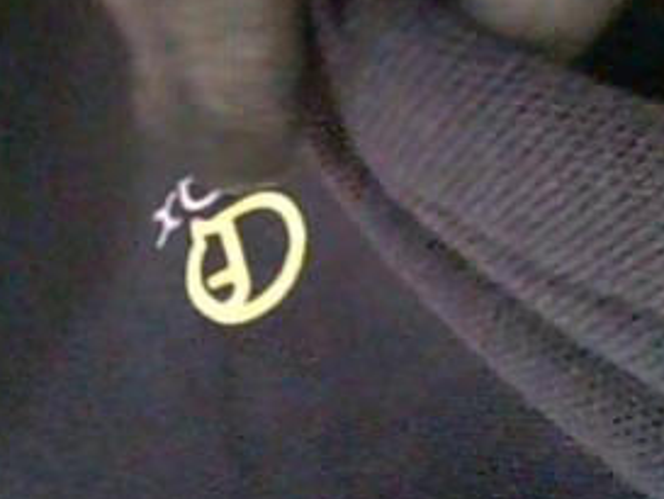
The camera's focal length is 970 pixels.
Please determine whether the yellow logo at (x=246, y=256) is closer to the camera than the surface at (x=597, y=417). Write 1 for yes and 0 for no. 0
Farther one, the surface at (x=441, y=20) or the surface at (x=290, y=344)? the surface at (x=290, y=344)
For this image, determine the depth of the surface at (x=606, y=278). Answer in centimeters. 6.2 cm
Compute the depth of the surface at (x=475, y=62) in camera coordinates. Answer in centimeters. 6.2 cm
The surface at (x=570, y=171) — depth in centimeters? 6.0 cm
